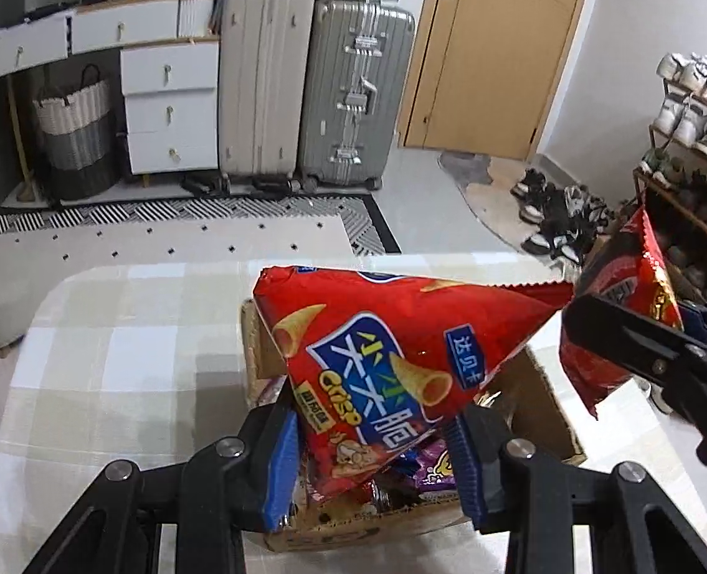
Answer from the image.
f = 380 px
I want to know how far the spot at [276, 155] is from the camera. (in millimeters) Roughly is fine.
=> 1300 millimeters from the camera.
Which one is closer to the lens, the spot at [238, 350] or the spot at [111, 86], in this image?
=> the spot at [238, 350]
Give the depth of the spot at [228, 335] relative to the camera. (in millimeters) Roughly is fine.
=> Looks like 372 millimeters.
